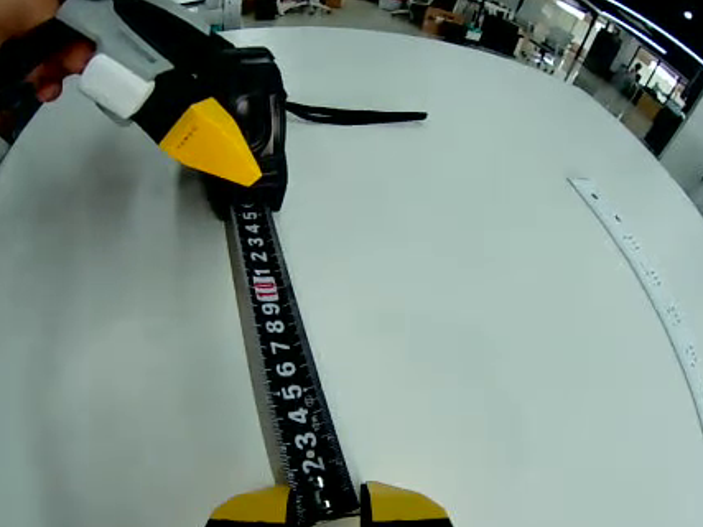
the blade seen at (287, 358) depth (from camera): 13.3 cm
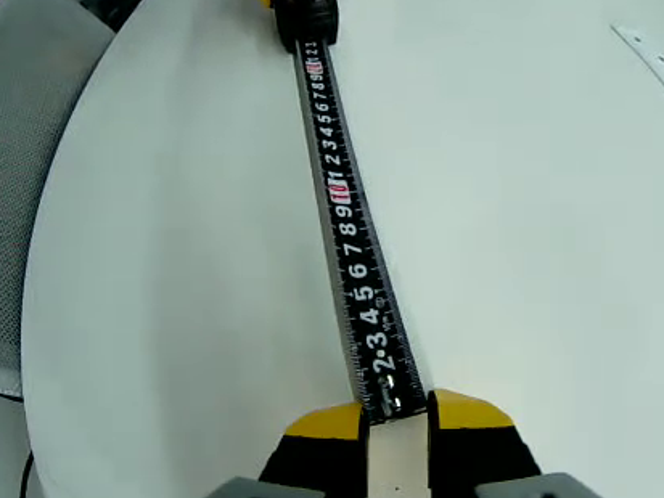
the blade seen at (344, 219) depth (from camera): 15.2 cm
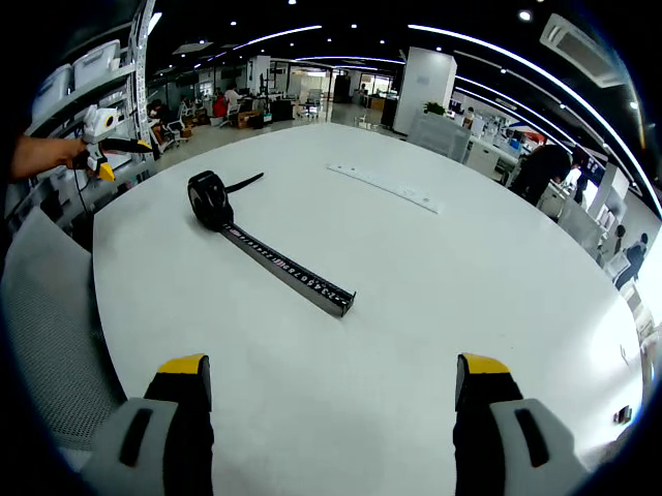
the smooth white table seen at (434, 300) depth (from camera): 26.3 cm
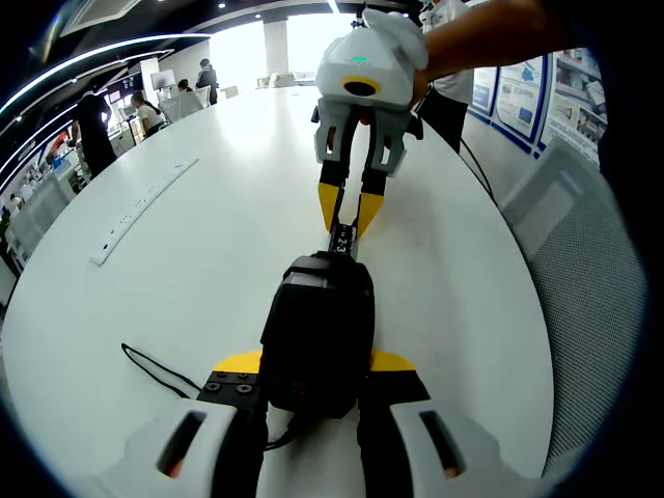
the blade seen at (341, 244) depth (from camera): 20.0 cm
